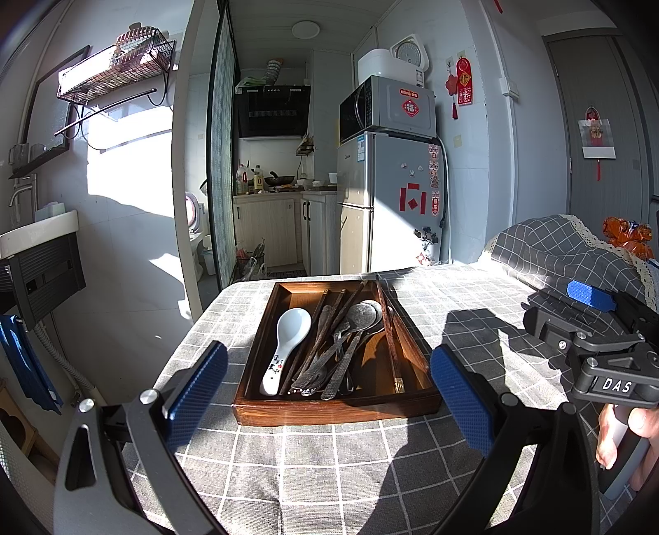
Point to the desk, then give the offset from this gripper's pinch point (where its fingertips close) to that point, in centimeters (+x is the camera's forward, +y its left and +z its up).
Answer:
(329, 461), offset (2.3, -0.2, -11.0)

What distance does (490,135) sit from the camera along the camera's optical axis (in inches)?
29.49

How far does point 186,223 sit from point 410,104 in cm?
98.9

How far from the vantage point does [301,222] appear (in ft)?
7.112

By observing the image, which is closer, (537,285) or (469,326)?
(469,326)

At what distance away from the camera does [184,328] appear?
0.700 meters

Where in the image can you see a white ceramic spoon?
[288, 342]

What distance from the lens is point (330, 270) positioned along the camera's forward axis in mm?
1475

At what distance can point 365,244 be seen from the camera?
1.027m

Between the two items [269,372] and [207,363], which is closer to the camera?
[207,363]

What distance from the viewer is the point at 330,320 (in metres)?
0.317

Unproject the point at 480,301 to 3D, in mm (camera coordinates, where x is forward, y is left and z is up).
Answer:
(405, -282, -54)

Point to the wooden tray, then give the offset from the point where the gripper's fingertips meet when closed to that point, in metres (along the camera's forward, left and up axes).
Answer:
(337,412), offset (0.051, -0.009, -0.078)

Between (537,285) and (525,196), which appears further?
(525,196)

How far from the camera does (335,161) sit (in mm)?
2152

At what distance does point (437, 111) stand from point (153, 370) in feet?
5.569

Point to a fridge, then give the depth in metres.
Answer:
(391, 198), 0.983 metres

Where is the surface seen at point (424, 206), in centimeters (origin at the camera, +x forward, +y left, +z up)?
(102.8, -42.6, 28.9)

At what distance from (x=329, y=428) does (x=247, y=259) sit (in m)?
1.829

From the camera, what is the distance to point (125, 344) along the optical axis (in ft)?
2.162

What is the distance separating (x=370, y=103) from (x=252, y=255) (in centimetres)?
146.4
